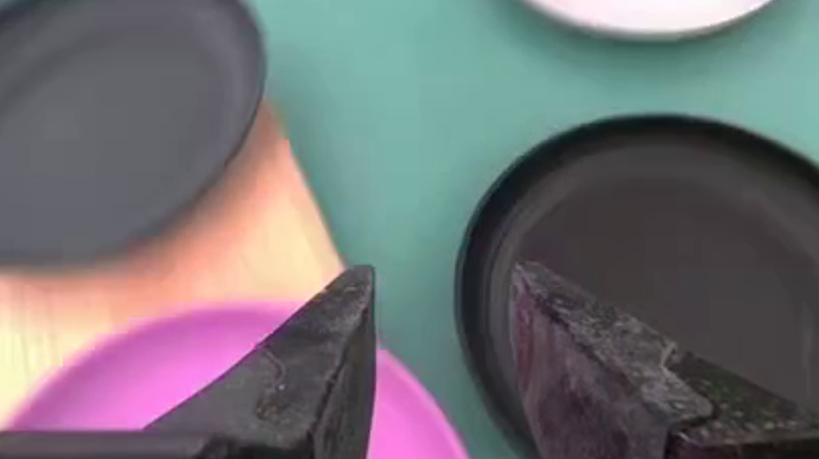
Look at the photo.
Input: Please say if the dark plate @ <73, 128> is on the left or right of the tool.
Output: left
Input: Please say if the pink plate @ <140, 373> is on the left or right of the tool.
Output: left
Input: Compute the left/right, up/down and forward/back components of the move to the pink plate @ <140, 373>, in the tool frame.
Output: left: 11.1 centimetres, down: 10.4 centimetres and forward: 12.2 centimetres
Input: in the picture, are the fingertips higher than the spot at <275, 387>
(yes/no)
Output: yes
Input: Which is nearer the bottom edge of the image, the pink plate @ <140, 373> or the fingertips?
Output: the pink plate @ <140, 373>
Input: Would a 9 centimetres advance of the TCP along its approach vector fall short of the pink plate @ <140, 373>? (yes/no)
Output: yes
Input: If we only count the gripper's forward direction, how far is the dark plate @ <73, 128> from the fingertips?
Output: 23.3 centimetres
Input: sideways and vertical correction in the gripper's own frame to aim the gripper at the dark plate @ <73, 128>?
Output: left: 17.7 centimetres and down: 3.3 centimetres
